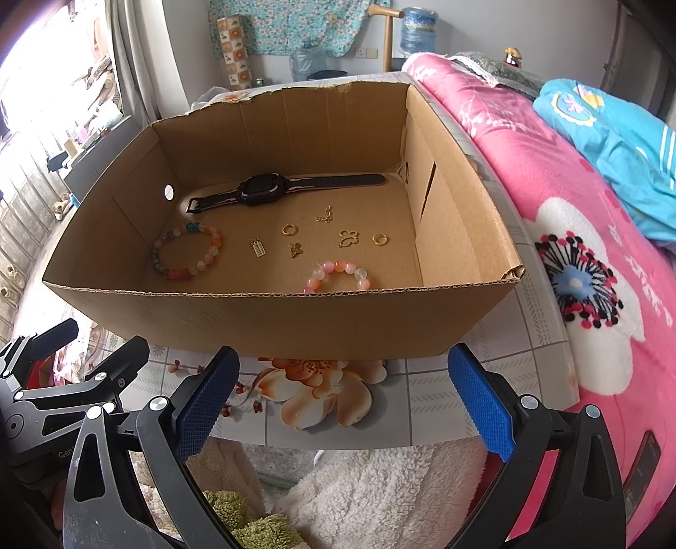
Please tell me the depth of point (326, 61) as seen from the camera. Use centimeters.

144.3 centimeters from the camera.

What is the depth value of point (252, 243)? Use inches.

It's roughly 9.4 inches from the lens.

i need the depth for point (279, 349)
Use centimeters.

That's 15.0 centimeters.

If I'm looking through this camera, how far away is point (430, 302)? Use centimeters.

It's 9.0 centimeters away.

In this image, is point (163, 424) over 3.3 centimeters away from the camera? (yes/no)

Yes

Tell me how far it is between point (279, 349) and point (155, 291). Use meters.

About 0.171 meters apart.

